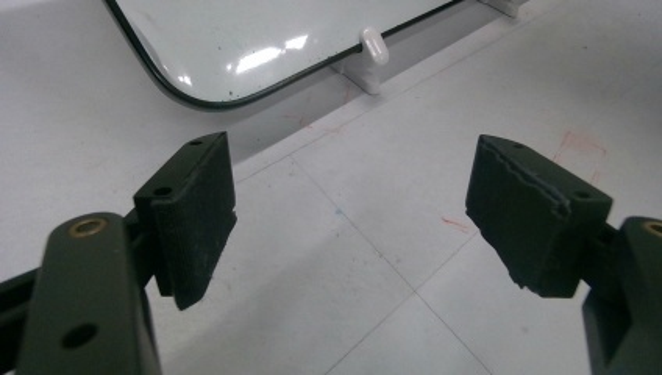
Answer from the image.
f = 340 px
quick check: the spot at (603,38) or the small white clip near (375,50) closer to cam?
the small white clip near (375,50)
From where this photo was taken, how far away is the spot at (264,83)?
16.5 centimeters
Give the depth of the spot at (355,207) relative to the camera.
16.9 centimeters
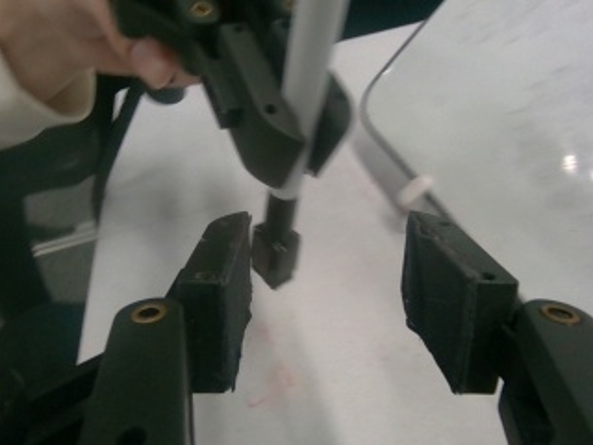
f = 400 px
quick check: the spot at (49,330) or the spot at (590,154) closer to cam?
the spot at (590,154)
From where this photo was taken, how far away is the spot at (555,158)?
19.6 centimeters
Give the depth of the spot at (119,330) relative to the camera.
6.5 centimeters
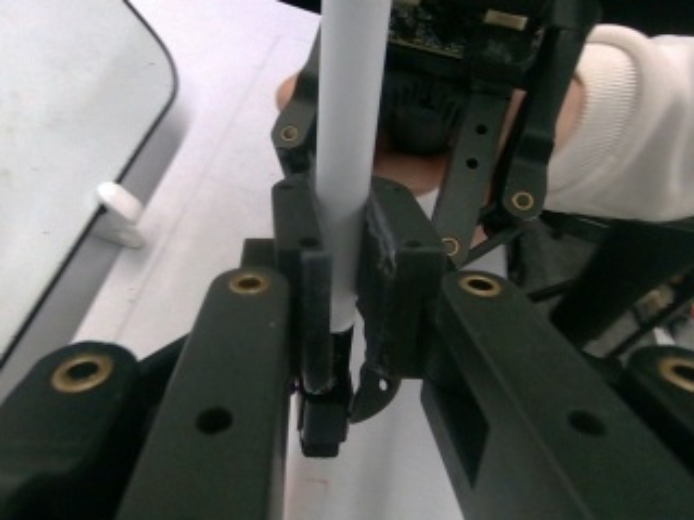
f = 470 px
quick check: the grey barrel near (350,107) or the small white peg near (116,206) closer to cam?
the grey barrel
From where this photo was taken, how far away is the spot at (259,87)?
35.2 centimeters
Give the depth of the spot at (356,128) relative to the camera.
9.4 centimeters
